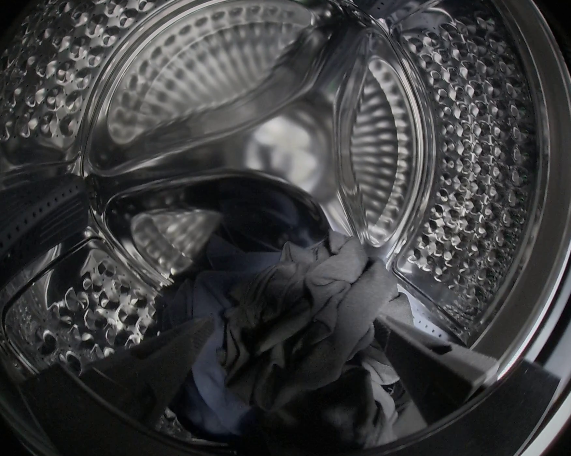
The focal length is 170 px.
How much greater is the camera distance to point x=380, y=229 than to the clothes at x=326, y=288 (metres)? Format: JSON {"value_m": 0.160}
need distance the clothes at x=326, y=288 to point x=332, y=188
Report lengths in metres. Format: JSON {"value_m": 0.120}
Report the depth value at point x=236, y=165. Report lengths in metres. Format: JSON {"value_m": 0.156}
